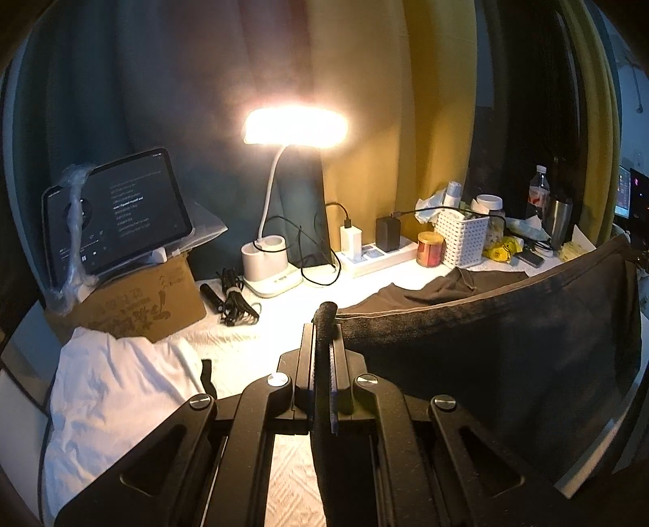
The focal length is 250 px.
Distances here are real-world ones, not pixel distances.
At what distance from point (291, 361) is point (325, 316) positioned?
0.031m

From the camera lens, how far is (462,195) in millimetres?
482

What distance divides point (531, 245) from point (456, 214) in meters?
0.301

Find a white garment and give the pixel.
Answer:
(121, 388)

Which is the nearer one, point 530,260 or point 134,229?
point 134,229

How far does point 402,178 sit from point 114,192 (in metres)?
0.529

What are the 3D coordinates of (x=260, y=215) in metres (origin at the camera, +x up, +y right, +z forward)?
(0.097, -0.113, 0.438)

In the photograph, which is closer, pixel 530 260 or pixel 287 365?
pixel 287 365

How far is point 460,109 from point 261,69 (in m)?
0.370

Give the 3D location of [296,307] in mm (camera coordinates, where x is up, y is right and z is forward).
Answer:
(-65, -43, 410)

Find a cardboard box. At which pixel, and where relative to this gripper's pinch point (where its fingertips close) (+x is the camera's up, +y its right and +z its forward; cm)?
(149, 304), offset (-1.9, -25.1, 16.8)

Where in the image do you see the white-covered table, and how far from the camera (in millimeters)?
(239, 344), 335 millimeters

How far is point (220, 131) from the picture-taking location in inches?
12.82

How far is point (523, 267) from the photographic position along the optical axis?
17.55 inches

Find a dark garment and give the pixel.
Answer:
(507,349)

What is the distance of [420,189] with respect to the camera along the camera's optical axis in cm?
51.9

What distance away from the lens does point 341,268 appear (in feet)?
1.657

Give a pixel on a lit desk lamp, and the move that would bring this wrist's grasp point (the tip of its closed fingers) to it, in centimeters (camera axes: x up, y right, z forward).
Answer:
(296, 125), offset (21.1, -3.1, 14.2)

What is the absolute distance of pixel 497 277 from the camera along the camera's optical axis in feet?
1.357

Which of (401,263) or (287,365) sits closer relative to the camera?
(287,365)

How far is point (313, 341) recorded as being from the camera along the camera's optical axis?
0.101 metres

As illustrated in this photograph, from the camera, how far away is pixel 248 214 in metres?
0.430
